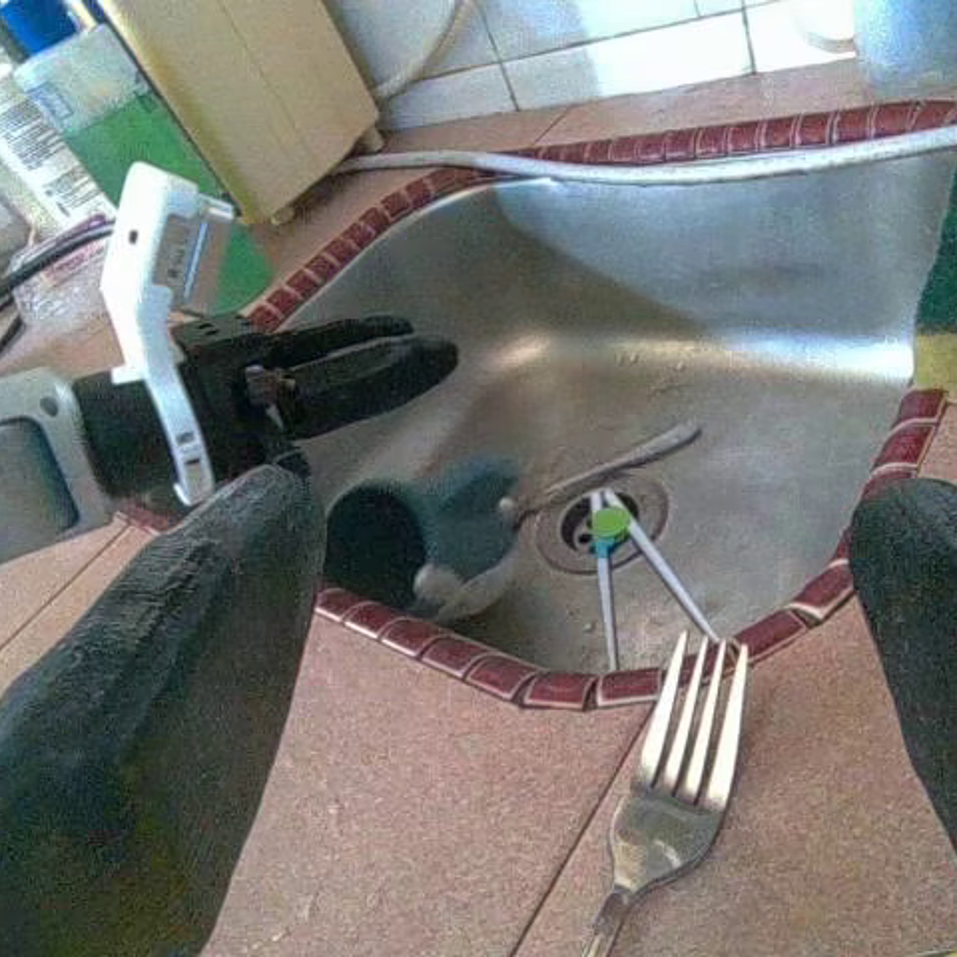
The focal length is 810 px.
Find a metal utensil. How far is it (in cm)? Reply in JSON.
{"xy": [666, 822], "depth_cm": 18.6}
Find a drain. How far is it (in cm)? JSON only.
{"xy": [565, 539], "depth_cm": 50.1}
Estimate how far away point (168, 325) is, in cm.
26.7
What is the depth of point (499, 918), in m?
0.19
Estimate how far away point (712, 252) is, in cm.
48.2
